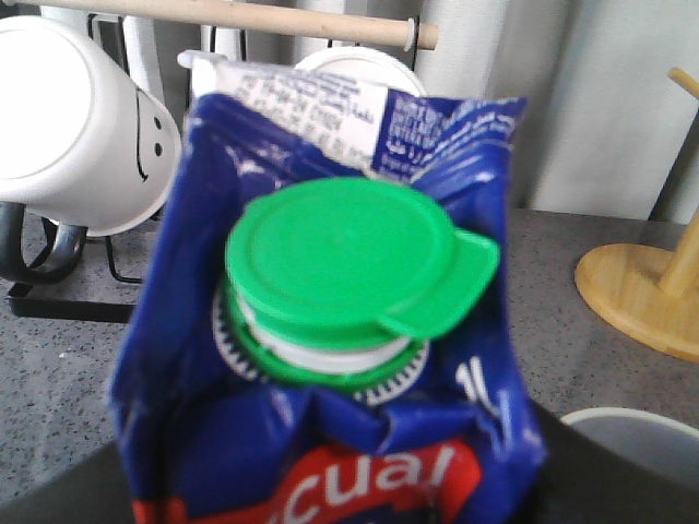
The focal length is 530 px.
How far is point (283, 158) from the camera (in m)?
0.079
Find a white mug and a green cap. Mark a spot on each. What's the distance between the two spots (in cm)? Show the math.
White mug: at (91, 146), depth ≈ 23.4 cm
Green cap: at (343, 262), depth ≈ 6.5 cm
Gap in the image plane ≈ 11.9 cm
Depth gap = 23.4 - 6.5 = 16.9 cm
Total distance = sqrt(gap in the image plane^2 + depth gap^2) = sqrt(11.9^2 + 16.9^2) = 20.7 cm
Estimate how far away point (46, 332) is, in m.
0.328
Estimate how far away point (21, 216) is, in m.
0.240
